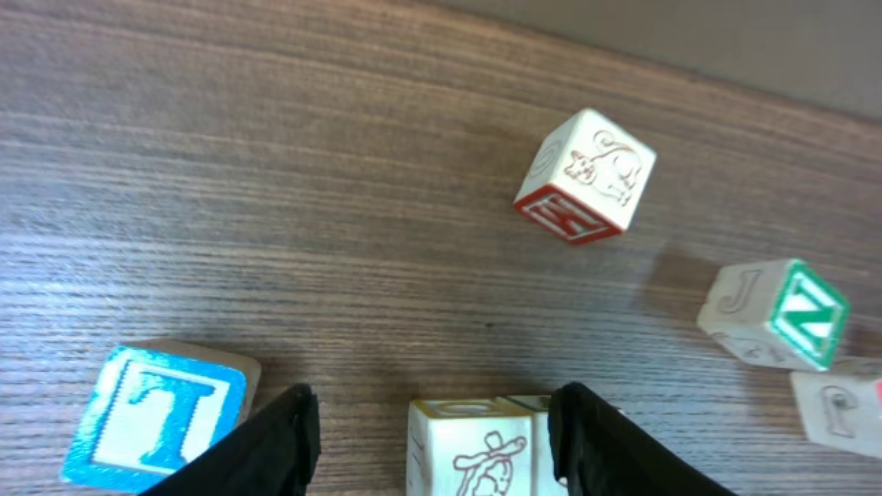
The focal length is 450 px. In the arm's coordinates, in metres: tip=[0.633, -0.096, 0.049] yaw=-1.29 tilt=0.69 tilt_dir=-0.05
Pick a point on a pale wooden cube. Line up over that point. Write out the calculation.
Pale wooden cube: at (773, 314)
Where the gripper would land: (400, 384)
Error right in the picture ≈ 0.118 m
Error up in the picture ≈ 0.023 m
Picture right, in the arm's axes = (cos(yaw), sin(yaw)) = (cos(-1.29), sin(-1.29)) = (0.277, -0.961)
Picture up, in the arm's axes = (-sin(yaw), cos(yaw)) = (0.961, 0.277)
Move = error right × picture right + error up × picture up = 0.118 × (0.277, -0.961) + 0.023 × (0.961, 0.277) = (0.055, -0.107) m
Target = tip + move = (0.633, -0.096) + (0.055, -0.107) = (0.688, -0.203) m
Length of the move = √(0.055² + (-0.107)²) = 0.120 m
Lined up before moving (within 0.02 m)? 0.120 ≥ 0.02, so no
